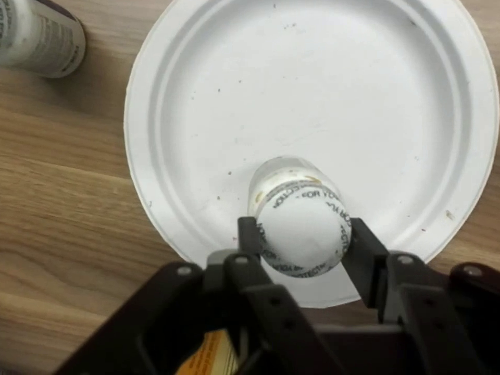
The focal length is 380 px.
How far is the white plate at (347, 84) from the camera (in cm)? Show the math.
Real size ≈ 21.9 cm
Edge pixels: (124, 132), (497, 132)
Apparent size = 497 - 124 = 373 px
Distance from the camera = focal length * real size / apparent size = 380 * 21.9 / 373 = 22.3 cm
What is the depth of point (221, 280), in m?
0.122
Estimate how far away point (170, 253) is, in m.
0.272
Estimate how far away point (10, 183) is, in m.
0.278
